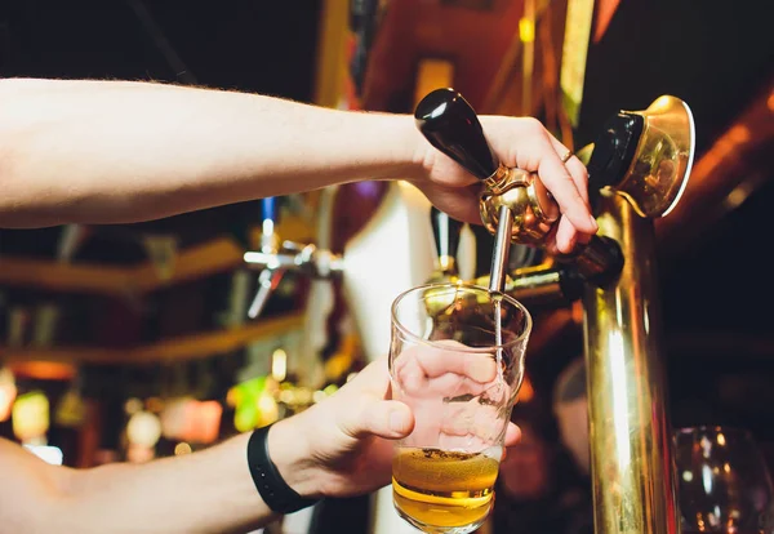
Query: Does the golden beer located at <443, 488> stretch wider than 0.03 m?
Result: Yes
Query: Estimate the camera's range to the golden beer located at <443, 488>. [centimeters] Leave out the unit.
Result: 50.8
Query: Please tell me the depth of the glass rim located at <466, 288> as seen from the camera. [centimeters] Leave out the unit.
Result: 56.4
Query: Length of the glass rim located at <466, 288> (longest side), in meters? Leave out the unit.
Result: 0.082
